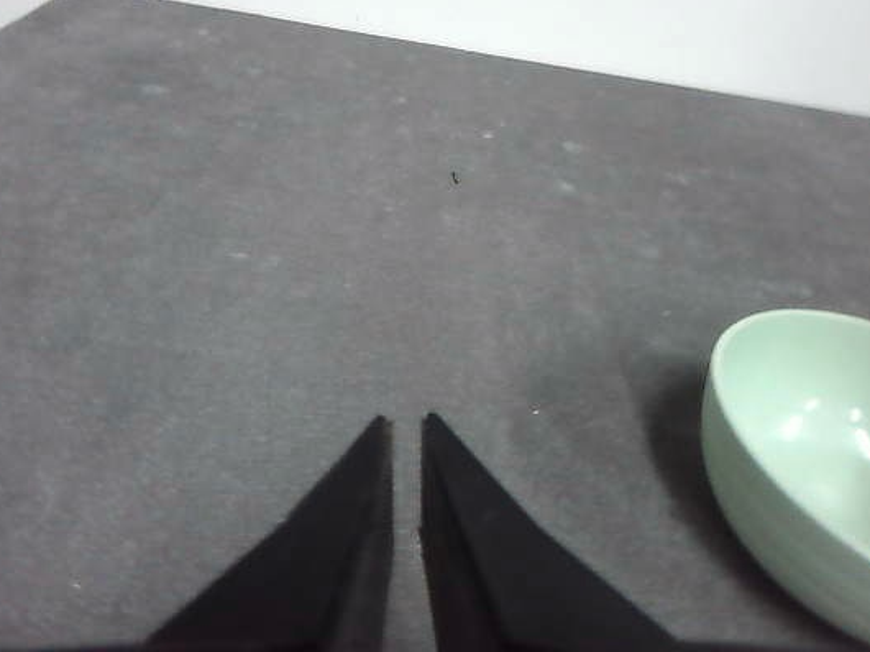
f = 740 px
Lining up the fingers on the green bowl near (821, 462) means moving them sixteen centimetres to the right and eleven centimetres down.
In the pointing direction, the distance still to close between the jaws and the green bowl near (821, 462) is fifteen centimetres.
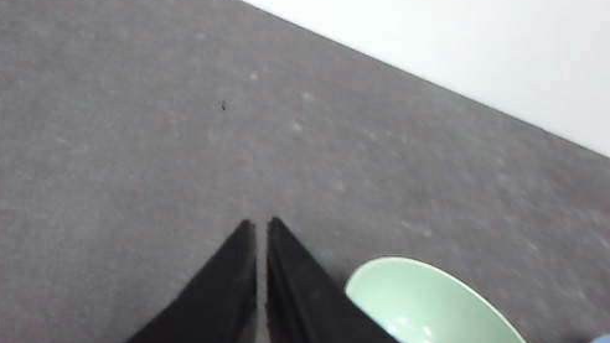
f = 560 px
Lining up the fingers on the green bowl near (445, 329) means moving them twelve centimetres to the right and nineteen centimetres down.
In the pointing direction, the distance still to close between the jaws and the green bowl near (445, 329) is eighteen centimetres.
